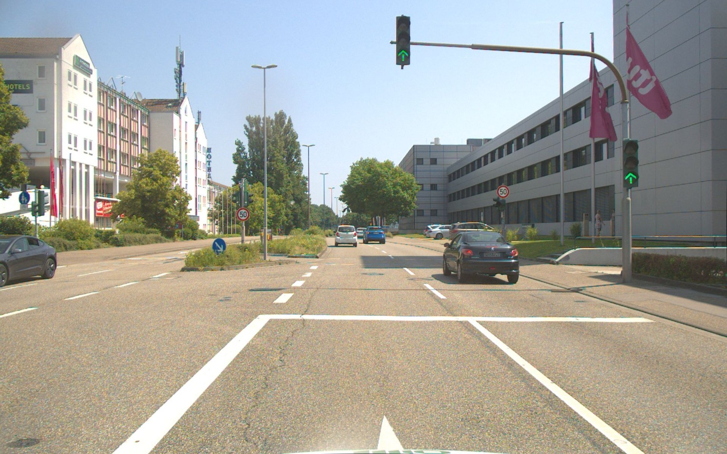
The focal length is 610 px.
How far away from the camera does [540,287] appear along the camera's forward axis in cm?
1555

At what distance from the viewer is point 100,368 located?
6.61 metres

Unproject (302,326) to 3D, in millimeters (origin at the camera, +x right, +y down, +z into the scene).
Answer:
(-1009, 1487, 9219)

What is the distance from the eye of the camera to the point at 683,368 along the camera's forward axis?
6.75m

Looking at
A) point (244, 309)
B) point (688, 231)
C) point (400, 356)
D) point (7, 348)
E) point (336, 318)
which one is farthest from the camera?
point (688, 231)

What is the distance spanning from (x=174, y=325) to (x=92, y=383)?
3285 mm

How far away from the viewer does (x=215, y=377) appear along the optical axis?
6.14 m

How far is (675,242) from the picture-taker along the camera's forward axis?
1020 inches

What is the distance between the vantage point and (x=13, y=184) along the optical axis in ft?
96.0

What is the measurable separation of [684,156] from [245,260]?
63.7ft

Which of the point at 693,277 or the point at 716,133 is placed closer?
the point at 693,277

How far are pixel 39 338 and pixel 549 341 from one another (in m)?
6.89

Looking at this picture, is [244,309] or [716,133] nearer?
[244,309]

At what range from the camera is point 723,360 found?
7.19m

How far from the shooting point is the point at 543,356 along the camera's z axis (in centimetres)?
740

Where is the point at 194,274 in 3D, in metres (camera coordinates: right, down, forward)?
(-5.64, 1.58, 19.69)

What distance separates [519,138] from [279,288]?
5309 cm

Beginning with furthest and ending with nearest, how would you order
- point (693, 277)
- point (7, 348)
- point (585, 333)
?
point (693, 277), point (585, 333), point (7, 348)

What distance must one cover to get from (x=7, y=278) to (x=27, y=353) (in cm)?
1260

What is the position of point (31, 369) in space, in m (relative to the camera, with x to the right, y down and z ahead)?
(-3.57, 1.48, 6.46)

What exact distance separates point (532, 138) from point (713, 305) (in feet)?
165

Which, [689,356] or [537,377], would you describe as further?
[689,356]

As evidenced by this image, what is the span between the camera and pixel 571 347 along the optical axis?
7800 mm
